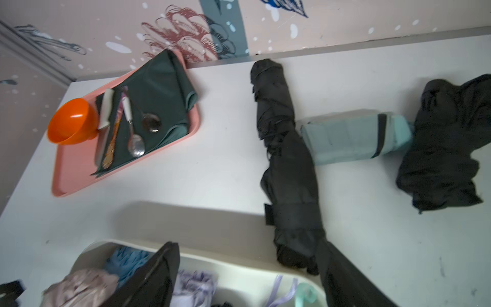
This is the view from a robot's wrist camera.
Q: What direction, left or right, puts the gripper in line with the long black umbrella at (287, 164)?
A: right
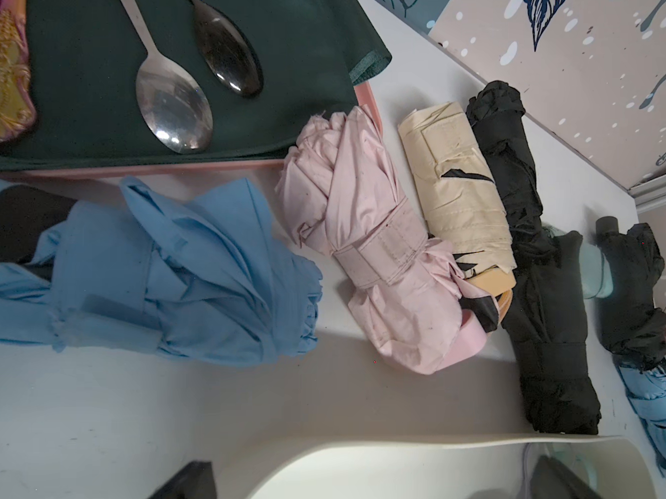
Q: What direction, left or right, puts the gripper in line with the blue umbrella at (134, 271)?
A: left
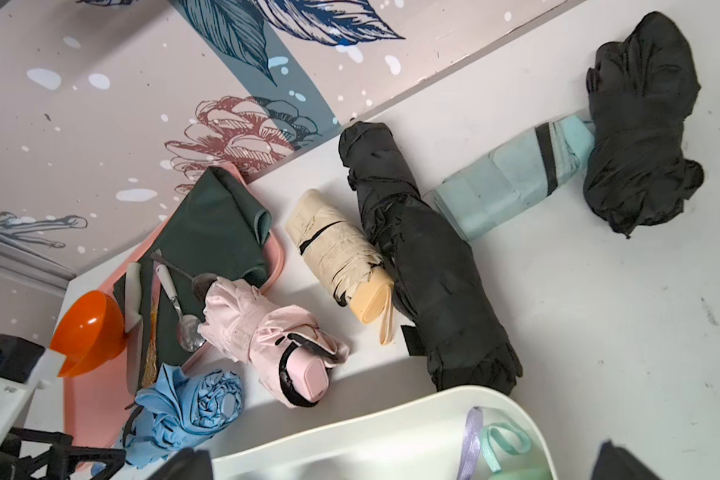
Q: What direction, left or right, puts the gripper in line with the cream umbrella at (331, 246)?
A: left
